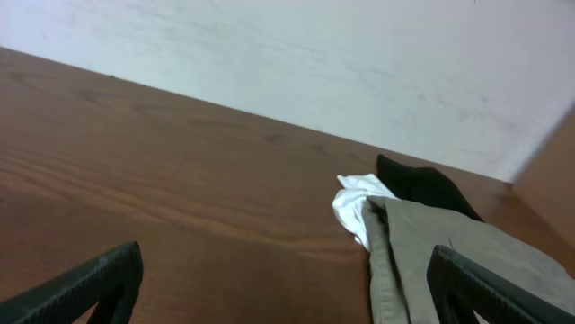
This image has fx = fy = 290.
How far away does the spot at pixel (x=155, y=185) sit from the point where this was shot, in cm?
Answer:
About 35.6cm.
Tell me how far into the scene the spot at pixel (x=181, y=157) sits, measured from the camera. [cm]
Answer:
About 42.1cm.
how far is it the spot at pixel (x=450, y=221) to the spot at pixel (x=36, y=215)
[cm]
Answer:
About 44.3cm.
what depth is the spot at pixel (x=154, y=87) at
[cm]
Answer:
About 59.7cm.
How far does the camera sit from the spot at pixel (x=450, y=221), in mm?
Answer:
About 346mm.
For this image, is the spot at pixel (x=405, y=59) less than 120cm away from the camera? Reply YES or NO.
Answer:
YES.
